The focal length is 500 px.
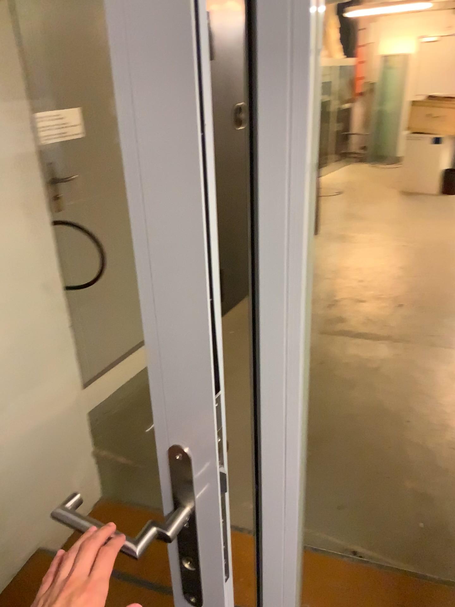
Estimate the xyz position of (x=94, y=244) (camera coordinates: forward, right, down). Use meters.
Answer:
(2.63, -0.69, -0.27)

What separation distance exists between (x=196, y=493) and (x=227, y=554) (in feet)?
0.40

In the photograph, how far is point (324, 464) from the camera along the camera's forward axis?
257 cm

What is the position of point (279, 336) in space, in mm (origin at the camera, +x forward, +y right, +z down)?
(655, 69, 52)

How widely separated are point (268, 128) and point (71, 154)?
2.12 meters

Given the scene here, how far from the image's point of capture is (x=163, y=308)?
56 centimetres

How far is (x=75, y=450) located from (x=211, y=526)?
1.59m

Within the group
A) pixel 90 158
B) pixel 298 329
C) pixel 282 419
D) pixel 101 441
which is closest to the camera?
pixel 298 329

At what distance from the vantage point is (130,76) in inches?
18.0

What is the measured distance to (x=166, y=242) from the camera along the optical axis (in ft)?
1.69

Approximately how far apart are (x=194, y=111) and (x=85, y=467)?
2008 mm

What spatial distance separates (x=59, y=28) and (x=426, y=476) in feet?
8.78

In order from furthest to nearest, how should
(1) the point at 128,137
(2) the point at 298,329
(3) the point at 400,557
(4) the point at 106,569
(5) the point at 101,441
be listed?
(5) the point at 101,441 → (3) the point at 400,557 → (2) the point at 298,329 → (4) the point at 106,569 → (1) the point at 128,137

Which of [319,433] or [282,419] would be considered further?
[319,433]

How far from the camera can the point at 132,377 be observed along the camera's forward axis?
10.1 ft

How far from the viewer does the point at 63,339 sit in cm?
191

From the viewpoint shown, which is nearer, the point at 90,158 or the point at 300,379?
the point at 300,379

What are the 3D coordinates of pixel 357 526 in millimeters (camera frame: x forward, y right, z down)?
(2213, 576, 1006)

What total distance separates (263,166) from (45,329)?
143cm

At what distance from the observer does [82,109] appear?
2.42 meters

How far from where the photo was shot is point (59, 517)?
67 centimetres

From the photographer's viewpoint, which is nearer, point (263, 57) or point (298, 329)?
point (263, 57)

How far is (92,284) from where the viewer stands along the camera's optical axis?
8.82ft
